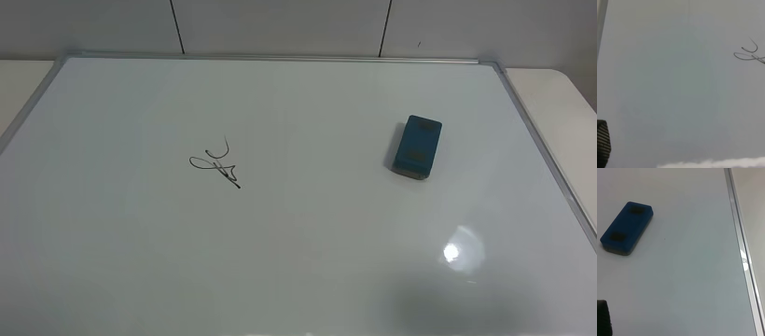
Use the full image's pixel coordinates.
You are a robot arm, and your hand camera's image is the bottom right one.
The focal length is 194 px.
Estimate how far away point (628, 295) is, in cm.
34.8
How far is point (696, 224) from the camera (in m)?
0.456
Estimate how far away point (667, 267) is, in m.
0.387
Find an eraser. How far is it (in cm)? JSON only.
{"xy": [627, 227], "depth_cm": 41.1}
